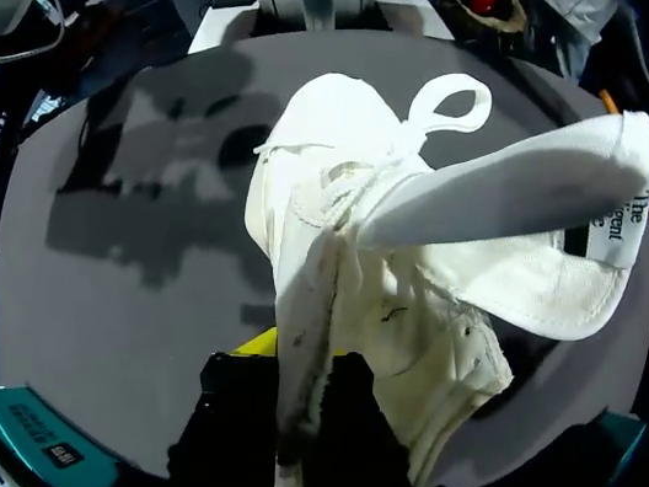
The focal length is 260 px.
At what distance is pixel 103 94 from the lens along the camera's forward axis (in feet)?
0.931

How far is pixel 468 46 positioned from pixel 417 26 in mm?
451

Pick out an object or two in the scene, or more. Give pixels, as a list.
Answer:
- shoe (406, 261)

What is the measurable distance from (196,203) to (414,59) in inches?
12.52

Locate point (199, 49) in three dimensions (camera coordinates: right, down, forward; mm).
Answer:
(-355, -577, 547)

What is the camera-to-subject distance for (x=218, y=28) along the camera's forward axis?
0.567 metres

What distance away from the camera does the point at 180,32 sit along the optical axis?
4.538 ft

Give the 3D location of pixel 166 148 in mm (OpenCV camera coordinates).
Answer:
(-183, -112, 250)

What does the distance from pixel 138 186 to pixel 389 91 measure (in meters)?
0.310

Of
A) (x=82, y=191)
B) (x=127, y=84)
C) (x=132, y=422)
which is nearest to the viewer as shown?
(x=132, y=422)

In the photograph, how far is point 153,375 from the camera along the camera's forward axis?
8.08 inches

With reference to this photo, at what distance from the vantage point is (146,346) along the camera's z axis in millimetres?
211

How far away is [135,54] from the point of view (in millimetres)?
1377

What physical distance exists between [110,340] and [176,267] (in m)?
0.139

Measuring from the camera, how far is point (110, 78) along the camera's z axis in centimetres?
134.3

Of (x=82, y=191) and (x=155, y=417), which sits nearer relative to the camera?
(x=155, y=417)

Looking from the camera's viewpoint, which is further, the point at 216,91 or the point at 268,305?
the point at 216,91

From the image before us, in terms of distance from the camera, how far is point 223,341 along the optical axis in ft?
0.695
